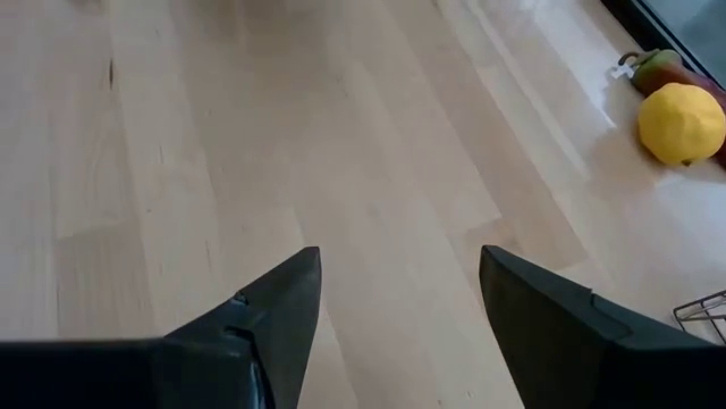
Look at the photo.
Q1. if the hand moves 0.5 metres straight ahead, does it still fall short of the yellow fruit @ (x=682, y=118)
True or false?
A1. False

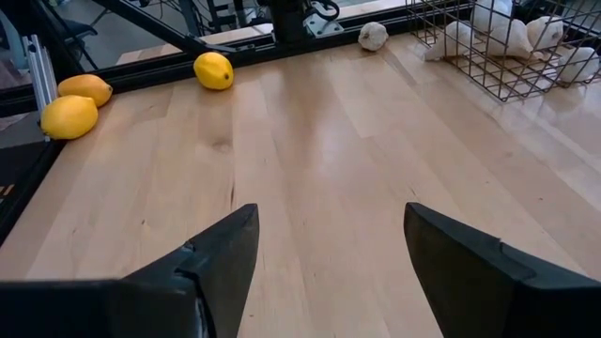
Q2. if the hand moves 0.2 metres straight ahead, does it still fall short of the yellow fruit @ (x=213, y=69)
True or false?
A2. True

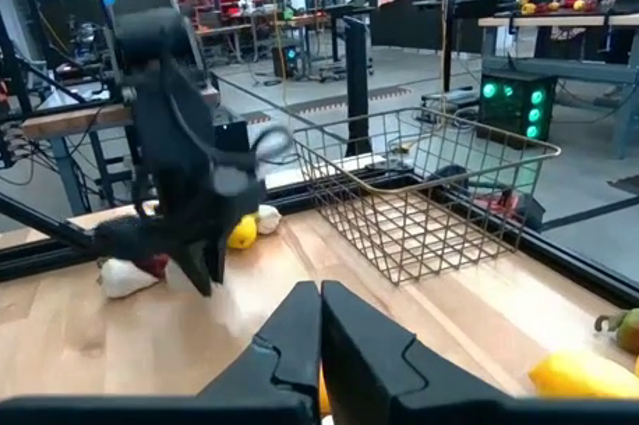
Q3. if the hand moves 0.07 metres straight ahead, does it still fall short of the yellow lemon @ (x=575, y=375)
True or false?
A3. True

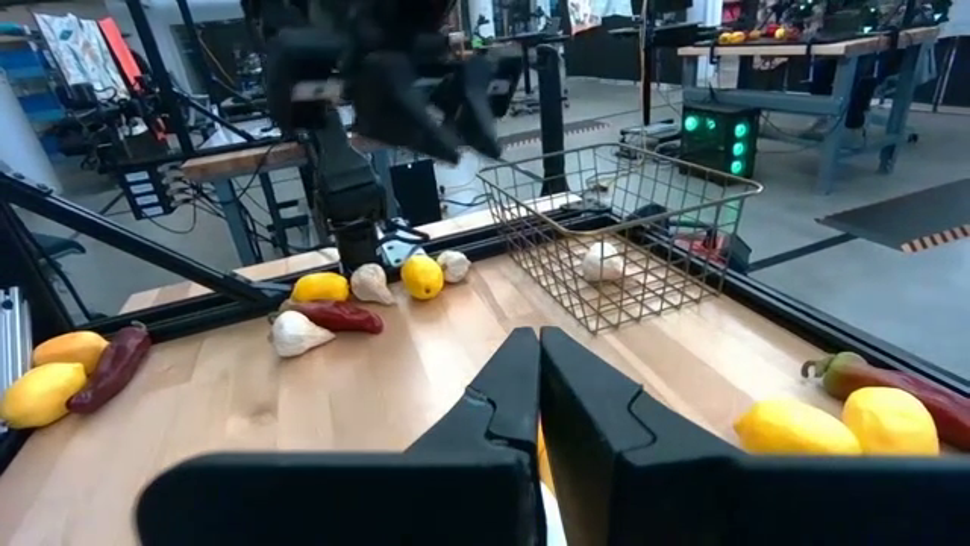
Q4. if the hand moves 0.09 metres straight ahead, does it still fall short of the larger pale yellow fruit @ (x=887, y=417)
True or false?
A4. True

